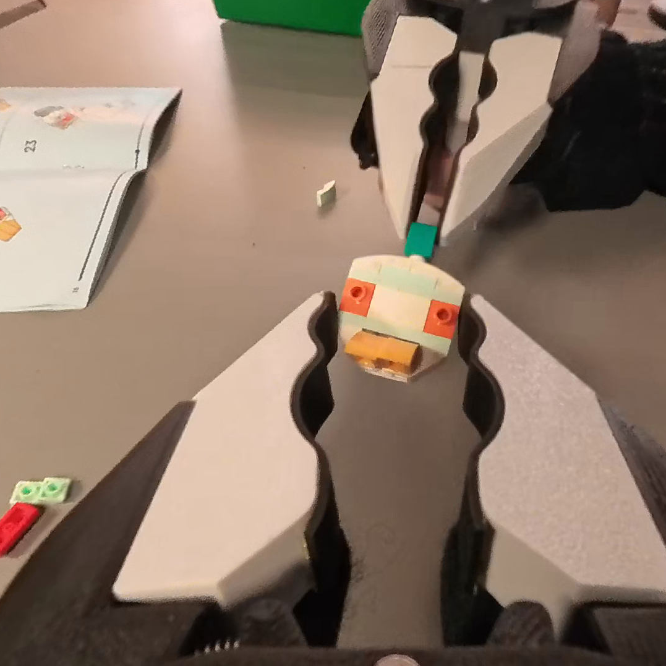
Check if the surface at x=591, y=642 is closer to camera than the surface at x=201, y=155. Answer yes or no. Yes
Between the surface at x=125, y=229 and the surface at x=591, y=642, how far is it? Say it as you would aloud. Thirty centimetres
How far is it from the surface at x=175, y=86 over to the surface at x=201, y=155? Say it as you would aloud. Twelve centimetres
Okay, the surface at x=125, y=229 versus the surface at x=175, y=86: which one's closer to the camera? The surface at x=125, y=229
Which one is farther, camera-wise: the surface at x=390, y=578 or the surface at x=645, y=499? The surface at x=390, y=578
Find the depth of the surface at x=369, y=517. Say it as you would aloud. Seventeen centimetres
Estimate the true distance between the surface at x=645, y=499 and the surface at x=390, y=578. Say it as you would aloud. Eleven centimetres
